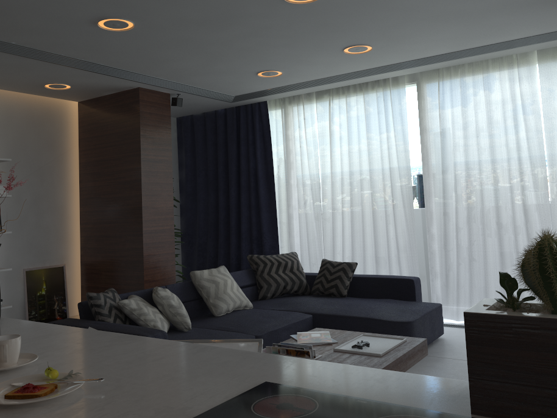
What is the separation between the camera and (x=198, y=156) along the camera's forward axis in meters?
7.25

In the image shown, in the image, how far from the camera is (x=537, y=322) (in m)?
1.06

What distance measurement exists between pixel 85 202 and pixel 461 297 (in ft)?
13.6

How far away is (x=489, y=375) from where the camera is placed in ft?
3.66

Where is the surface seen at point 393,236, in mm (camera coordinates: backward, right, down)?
(-5886, 1241, 295)

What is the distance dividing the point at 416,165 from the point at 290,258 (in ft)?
5.50

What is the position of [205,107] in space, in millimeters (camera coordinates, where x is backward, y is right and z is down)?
(-6844, -939, -1307)

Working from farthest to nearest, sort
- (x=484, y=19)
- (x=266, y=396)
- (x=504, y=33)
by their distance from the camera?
(x=504, y=33) > (x=484, y=19) > (x=266, y=396)

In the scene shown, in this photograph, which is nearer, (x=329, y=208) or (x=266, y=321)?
(x=266, y=321)

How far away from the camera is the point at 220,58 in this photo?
4.66m

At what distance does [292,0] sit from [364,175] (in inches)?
115

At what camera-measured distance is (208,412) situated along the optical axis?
119 cm

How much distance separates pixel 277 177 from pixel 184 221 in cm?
159

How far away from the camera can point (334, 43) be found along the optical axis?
14.4ft

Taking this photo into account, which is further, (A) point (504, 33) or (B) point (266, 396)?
(A) point (504, 33)

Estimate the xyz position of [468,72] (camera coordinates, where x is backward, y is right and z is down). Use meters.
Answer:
(-5.33, 1.91, -1.37)

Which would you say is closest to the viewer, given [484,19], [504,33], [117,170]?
[484,19]

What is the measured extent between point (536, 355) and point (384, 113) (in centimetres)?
499

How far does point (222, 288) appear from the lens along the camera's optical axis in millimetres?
4727

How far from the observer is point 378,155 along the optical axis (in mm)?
5967

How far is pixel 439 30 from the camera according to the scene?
165 inches

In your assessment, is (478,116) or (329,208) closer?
(478,116)

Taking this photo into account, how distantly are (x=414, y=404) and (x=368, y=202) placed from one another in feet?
16.1
